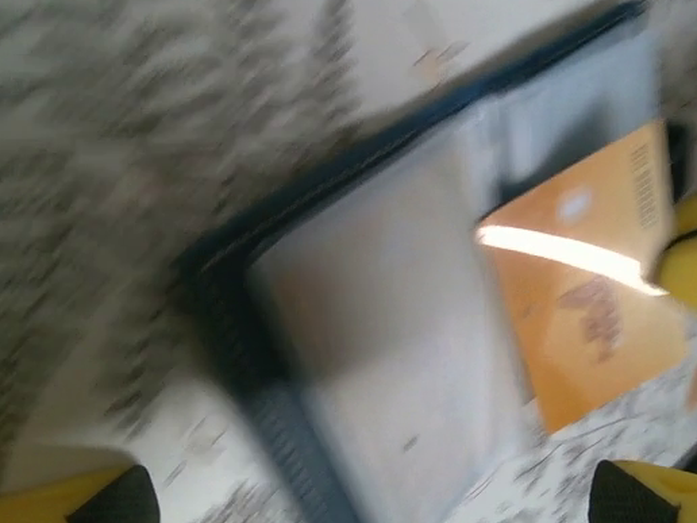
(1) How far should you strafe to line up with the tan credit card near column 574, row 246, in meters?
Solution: Right by 0.054 meters.
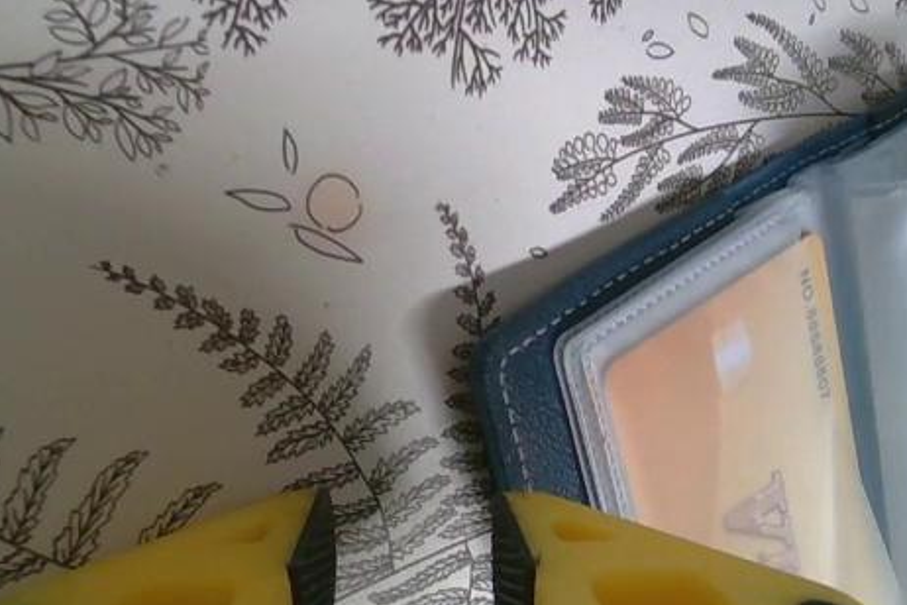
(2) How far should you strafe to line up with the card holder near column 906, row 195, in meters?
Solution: Right by 0.083 meters.
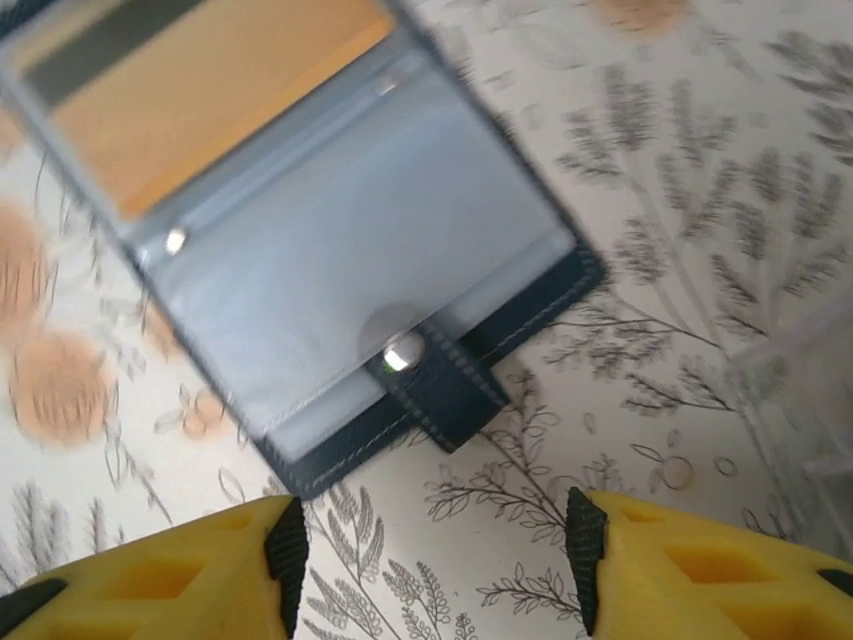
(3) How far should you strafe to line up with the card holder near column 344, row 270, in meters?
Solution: Left by 0.025 meters.
